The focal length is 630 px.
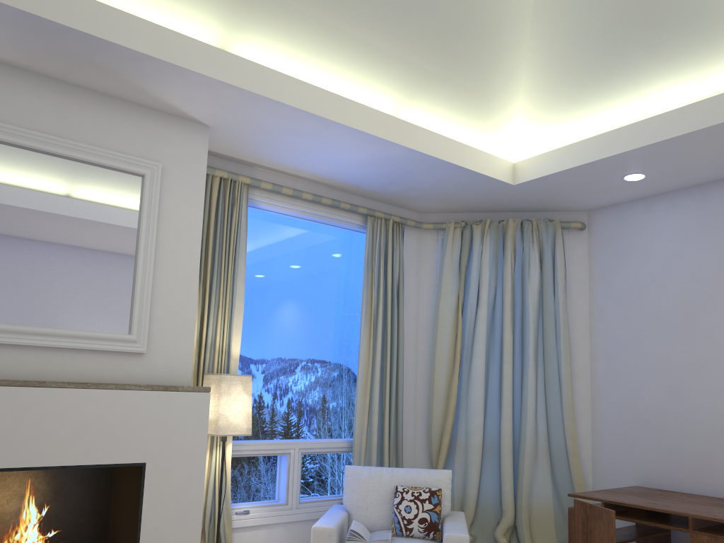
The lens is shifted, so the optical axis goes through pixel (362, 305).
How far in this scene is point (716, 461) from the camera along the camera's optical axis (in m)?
3.69

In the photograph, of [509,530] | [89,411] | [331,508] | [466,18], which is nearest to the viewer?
[89,411]

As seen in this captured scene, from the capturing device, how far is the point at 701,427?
3773mm

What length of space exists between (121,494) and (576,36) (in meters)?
3.30

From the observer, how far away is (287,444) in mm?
3882

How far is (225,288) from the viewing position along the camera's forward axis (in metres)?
3.63

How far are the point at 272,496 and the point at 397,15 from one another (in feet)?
9.13

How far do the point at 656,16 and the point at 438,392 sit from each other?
8.64 ft

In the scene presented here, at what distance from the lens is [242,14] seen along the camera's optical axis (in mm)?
2862

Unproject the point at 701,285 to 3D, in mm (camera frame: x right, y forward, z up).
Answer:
(2097, 3873, 123)

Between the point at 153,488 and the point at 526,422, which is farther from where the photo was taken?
the point at 526,422

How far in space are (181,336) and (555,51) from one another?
252 centimetres

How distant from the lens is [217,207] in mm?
3678

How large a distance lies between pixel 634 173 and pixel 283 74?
7.19 feet

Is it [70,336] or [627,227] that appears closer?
[70,336]

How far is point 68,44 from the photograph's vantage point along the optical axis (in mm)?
2568

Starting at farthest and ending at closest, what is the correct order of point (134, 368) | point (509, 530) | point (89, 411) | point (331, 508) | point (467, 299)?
1. point (467, 299)
2. point (509, 530)
3. point (331, 508)
4. point (134, 368)
5. point (89, 411)

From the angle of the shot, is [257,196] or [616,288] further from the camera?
[616,288]

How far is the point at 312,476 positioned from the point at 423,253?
182 cm

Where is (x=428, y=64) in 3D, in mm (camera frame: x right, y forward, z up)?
(359, 3397, 1304)

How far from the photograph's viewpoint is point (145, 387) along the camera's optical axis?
9.46 feet

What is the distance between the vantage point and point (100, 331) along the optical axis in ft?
9.42

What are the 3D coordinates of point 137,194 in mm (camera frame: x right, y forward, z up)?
(-1088, 3035, 535)
